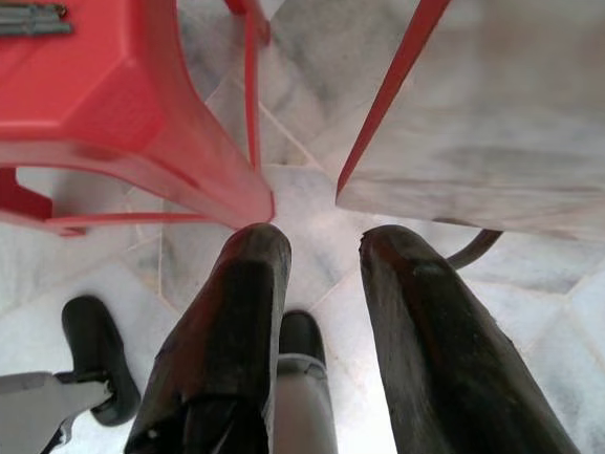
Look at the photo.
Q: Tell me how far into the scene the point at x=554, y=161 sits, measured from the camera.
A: Approx. 16.2 cm.
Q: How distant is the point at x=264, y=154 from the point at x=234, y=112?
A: Approx. 8.2 cm.
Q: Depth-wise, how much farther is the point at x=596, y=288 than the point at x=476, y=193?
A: Approx. 41.4 cm.
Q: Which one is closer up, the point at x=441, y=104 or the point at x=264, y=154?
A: The point at x=441, y=104.
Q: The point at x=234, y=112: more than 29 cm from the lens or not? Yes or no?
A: Yes.
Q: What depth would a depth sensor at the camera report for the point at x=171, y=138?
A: Approx. 27.3 cm.
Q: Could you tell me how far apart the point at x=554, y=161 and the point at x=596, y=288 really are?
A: Approx. 61.9 cm.
